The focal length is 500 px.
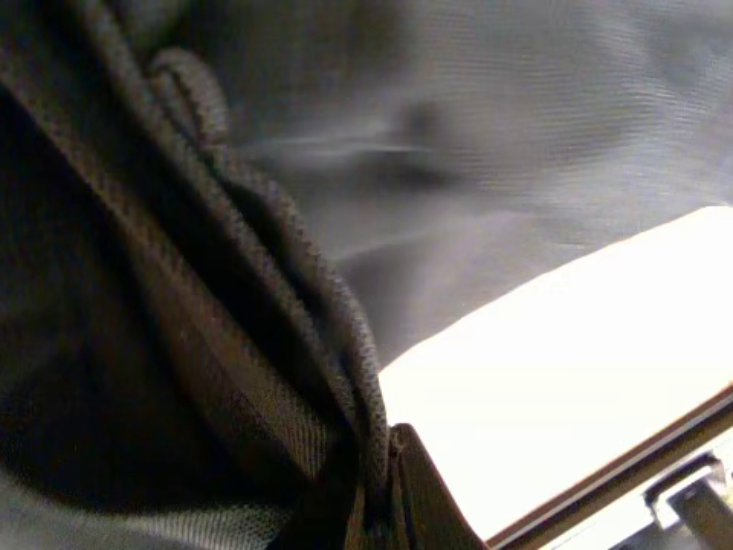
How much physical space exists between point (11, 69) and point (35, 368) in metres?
0.07

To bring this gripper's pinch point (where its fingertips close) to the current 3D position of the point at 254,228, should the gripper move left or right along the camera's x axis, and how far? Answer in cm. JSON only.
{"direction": "left", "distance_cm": 2.3}

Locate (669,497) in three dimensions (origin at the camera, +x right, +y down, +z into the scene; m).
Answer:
(0.177, 0.130, 0.283)

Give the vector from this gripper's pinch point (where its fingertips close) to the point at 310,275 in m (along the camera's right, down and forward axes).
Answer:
(-0.012, -0.034, 0.004)

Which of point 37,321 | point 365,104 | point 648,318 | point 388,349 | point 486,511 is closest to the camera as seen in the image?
point 365,104

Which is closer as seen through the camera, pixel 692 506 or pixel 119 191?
pixel 119 191

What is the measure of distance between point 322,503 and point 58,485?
10.5cm

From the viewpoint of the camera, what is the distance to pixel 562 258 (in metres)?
0.17

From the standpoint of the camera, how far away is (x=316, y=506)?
0.06m

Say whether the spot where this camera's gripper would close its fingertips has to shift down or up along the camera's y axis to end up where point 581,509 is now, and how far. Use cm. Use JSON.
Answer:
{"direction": "down", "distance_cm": 10.4}

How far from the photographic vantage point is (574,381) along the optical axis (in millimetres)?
214

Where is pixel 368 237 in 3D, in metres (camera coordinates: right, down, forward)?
(0.001, -0.010, 0.126)

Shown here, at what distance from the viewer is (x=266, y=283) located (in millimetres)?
98

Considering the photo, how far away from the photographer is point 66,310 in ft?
0.38

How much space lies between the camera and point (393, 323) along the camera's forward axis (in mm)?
151

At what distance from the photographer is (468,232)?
137mm

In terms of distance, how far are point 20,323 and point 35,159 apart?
38 millimetres

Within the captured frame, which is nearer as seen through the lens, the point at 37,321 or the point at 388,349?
the point at 37,321

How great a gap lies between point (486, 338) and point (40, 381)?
0.448 ft

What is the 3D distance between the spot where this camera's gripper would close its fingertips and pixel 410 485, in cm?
2.8

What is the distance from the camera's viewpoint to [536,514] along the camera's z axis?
28.6 cm

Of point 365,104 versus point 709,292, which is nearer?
point 365,104

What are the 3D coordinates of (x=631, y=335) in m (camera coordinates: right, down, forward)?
(0.112, 0.025, 0.206)

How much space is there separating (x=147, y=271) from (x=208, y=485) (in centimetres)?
5.9

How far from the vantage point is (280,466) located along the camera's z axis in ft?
0.36

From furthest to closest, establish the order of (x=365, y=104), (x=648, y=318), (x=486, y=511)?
(x=486, y=511) > (x=648, y=318) > (x=365, y=104)

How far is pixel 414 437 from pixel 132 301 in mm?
72
